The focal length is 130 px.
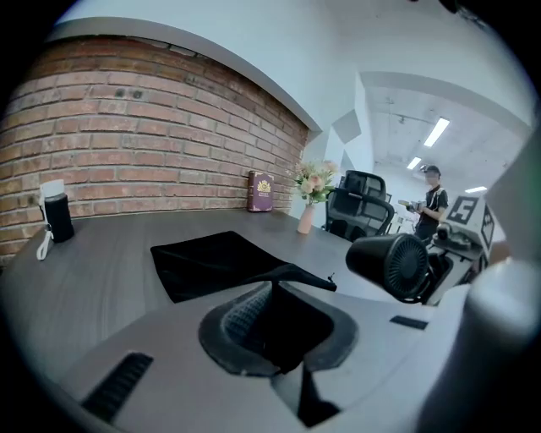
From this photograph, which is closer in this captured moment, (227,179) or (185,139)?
(185,139)

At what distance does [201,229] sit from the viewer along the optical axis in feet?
1.29

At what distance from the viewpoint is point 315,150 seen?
0.90 metres

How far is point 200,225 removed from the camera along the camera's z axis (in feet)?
1.37

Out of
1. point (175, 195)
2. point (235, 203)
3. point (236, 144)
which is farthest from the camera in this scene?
point (235, 203)

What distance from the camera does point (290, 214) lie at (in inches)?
43.50

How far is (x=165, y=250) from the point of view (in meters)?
0.24

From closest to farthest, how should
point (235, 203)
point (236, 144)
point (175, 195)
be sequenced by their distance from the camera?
point (175, 195), point (236, 144), point (235, 203)

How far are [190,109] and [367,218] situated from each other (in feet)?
3.69

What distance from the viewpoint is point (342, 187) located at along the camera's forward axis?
2.833 feet

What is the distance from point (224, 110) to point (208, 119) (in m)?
0.09

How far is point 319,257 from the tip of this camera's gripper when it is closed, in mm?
315

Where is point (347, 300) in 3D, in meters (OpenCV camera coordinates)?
(0.047, 0.052, 0.064)

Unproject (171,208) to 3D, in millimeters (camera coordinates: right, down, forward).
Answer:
(-427, -39, 458)

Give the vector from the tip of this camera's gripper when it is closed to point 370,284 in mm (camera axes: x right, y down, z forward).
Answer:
(267, 133, 169)

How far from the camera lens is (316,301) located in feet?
0.23

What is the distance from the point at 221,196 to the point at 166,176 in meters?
0.27

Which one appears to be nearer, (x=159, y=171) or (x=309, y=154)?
(x=159, y=171)

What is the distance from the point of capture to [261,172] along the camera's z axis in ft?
2.27

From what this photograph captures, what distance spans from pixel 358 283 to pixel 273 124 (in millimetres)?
872

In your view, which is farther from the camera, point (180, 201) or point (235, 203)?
point (235, 203)

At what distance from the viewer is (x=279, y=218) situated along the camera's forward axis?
0.70 m

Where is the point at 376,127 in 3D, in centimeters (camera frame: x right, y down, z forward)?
(252.7, -219.0, 216.7)

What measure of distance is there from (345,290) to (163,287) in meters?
0.37

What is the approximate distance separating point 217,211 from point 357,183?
0.86 metres

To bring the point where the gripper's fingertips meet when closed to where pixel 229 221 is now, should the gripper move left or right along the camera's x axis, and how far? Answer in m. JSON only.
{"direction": "left", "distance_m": 0.181}

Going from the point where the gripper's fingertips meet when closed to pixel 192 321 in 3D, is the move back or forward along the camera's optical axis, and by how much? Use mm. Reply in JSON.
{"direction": "back", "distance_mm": 64}
